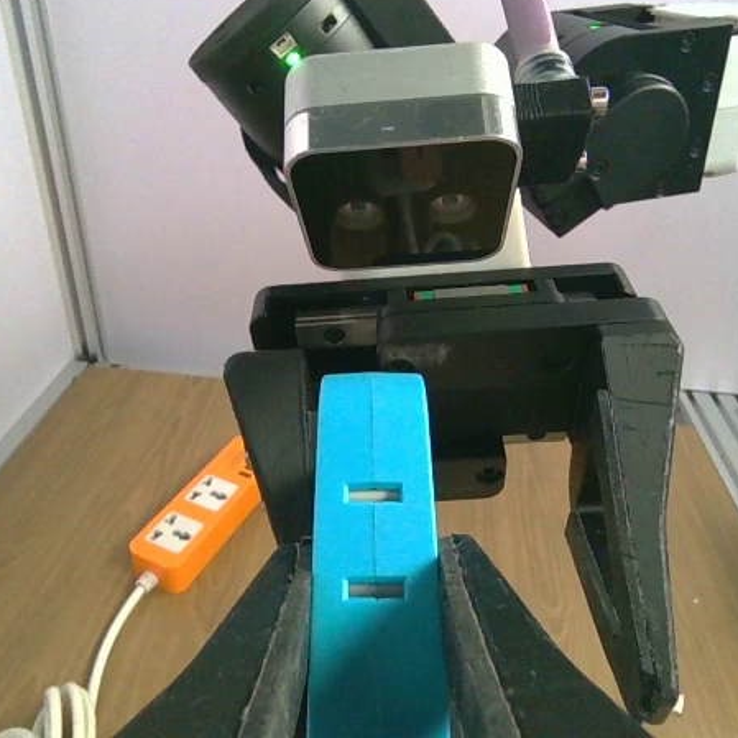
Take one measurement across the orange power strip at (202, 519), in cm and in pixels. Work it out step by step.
Real size ≈ 5.8 cm
Edges: (177, 494), (225, 542)
Apparent size = √((225 − 177)² + (542 − 494)²) = 68 px
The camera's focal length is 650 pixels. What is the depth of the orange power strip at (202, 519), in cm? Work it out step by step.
Depth = focal length × real size / apparent size = 650 × 5.8 / 68 = 55.4 cm
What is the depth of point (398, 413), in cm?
9.5
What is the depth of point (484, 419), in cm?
18.1
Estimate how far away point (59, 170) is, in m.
0.684
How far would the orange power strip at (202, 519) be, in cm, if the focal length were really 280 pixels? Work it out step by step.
Depth = focal length × real size / apparent size = 280 × 5.8 / 68 = 23.9 cm
